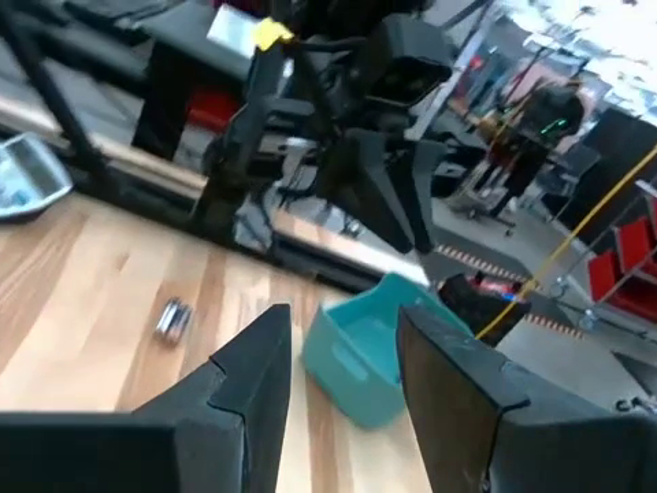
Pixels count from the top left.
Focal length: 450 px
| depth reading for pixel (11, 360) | 329mm. |
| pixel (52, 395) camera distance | 324mm. |
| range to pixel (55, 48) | 751mm. |
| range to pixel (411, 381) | 94mm. |
